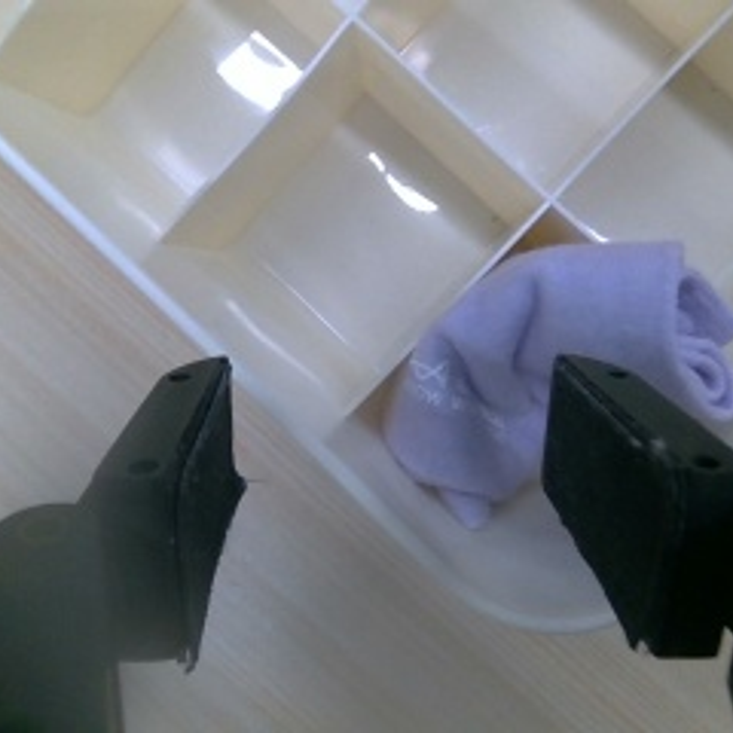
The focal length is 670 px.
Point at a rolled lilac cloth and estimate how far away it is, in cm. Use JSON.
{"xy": [594, 306], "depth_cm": 11.7}
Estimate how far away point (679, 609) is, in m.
0.071
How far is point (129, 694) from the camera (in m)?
0.213
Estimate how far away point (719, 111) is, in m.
0.175
